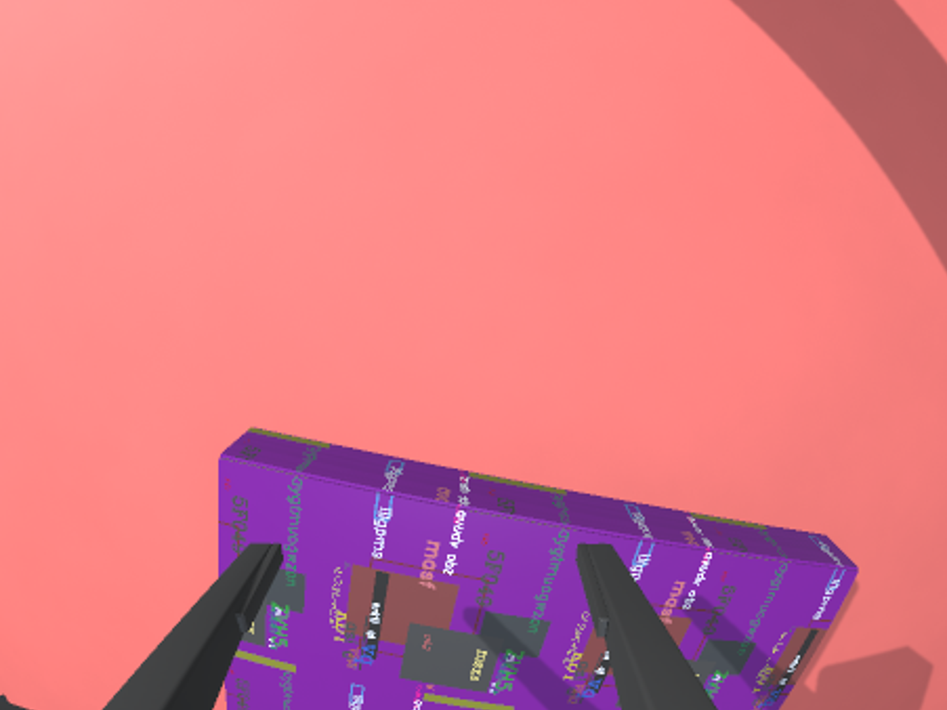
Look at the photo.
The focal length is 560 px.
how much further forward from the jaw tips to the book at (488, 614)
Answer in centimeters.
Close to 4.6 cm.
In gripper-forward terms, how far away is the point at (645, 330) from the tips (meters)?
About 0.077 m, forward only.
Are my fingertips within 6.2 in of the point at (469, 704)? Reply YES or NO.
YES.
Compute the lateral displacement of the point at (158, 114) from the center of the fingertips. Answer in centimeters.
Something like 10.0 cm left.
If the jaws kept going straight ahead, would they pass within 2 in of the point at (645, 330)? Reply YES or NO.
NO.
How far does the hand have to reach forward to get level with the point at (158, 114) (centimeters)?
8.4 cm in the pointing direction.
